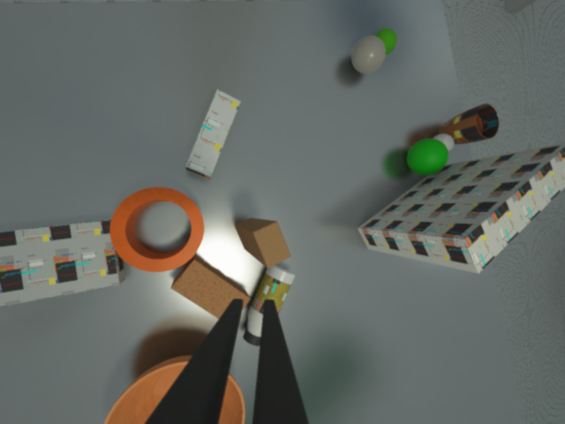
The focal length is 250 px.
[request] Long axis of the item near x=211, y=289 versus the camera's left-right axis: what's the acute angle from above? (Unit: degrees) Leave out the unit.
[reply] 39
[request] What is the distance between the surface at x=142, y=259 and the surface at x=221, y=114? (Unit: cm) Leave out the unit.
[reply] 21.6
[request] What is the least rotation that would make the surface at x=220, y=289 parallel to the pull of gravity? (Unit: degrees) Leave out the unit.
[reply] 90
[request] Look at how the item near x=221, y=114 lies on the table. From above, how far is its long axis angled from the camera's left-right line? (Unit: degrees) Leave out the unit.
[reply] 69
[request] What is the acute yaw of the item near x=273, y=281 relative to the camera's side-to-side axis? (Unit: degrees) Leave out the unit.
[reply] 65
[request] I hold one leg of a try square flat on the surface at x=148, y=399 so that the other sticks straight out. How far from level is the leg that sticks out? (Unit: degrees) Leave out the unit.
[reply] 43
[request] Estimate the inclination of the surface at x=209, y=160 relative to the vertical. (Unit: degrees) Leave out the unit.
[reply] 90
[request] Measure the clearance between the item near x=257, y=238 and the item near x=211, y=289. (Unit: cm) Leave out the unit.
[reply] 5.0
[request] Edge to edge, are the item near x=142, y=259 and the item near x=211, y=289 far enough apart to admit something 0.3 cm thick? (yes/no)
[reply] yes
